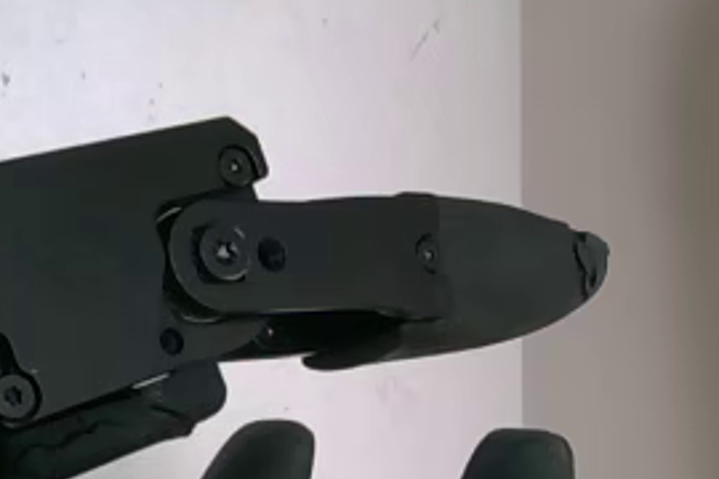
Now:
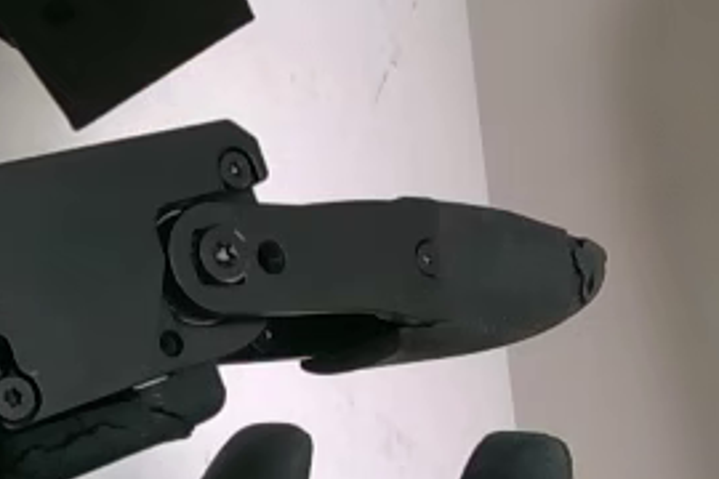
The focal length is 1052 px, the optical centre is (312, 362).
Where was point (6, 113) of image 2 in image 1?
[28, 1]
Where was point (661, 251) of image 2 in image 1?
[689, 244]
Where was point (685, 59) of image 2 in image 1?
out of view
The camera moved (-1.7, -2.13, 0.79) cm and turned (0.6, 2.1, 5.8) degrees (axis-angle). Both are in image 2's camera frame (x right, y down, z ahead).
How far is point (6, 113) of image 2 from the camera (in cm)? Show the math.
Same point in image 1: (28, 1)
Lens distortion: small
Without the rotation = (28, 1) rotated by (-0.6, -2.1, -5.8) degrees = (-48, 42)
Shift in y = 42 - 113 = -71 px
Pixels from centre = 42 - 362 = -320 px
Depth = (focal length * move down - pixels from centre * move ahead) / shift = (1052 * (-2.13) - (-320) * 0.79) / (-71) = (-2240.76 - (-252.8)) / (-71) = -1987.96 / (-71) = 28.0 cm
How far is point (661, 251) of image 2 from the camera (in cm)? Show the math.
Same point in image 1: (689, 244)
Lens distortion: small
Without the rotation = (689, 244) rotated by (-0.6, -2.1, -5.8) degrees = (633, 221)
Shift in y = 221 - 251 = -30 px
Pixels from centre = 221 - 362 = -141 px
Depth = (focal length * move down - pixels from centre * move ahead) / shift = (1052 * (-2.13) - (-141) * 0.79) / (-30) = (-2240.76 - (-111.39)) / (-30) = -2129.37 / (-30) = 71.0 cm
